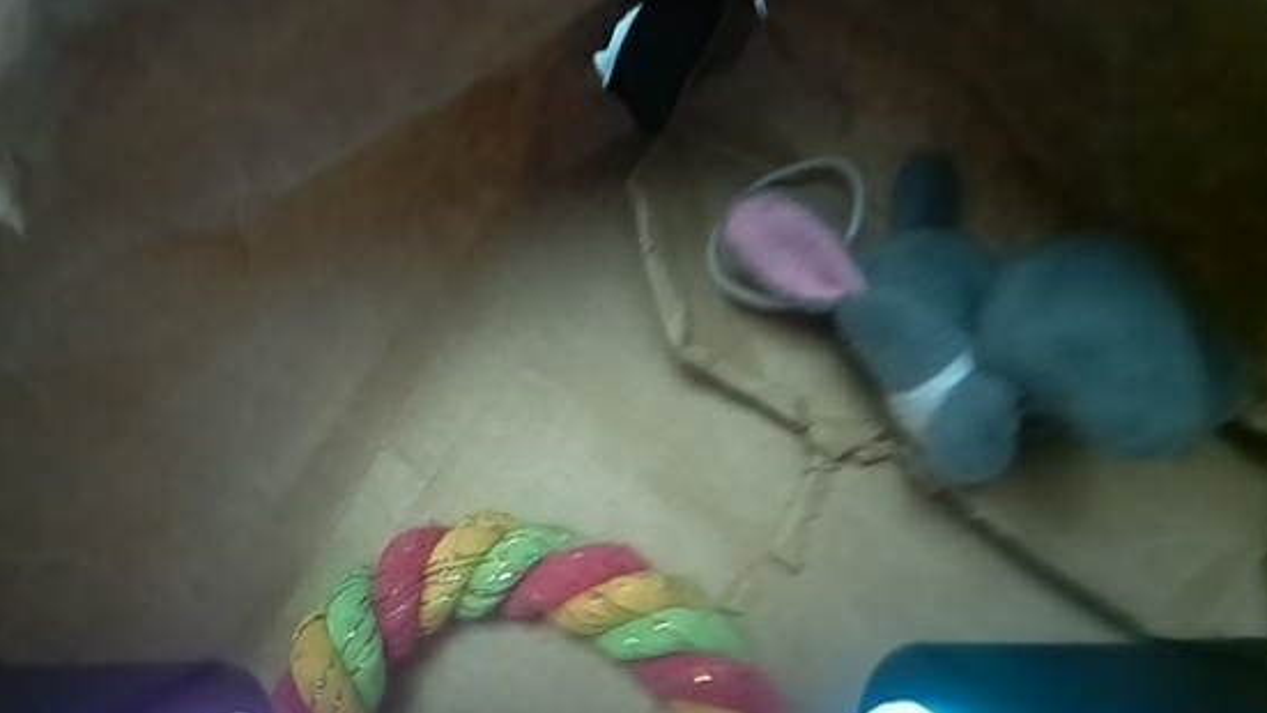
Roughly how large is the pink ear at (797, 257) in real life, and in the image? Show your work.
True size ≈ 2.5 cm
Opposite edges: (734, 204), (843, 297)
Apparent size = √((843 - 734)² + (297 - 204)²) = 143 px
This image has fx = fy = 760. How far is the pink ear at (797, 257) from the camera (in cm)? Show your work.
Depth = focal length · true size / apparent size = 760 · 2.5 / 143 = 13.3 cm
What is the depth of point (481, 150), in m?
0.149
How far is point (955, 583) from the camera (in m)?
0.141
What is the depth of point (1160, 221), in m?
0.118
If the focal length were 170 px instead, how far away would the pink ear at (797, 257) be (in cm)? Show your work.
Depth = focal length · true size / apparent size = 170 · 2.5 / 143 = 3.0 cm
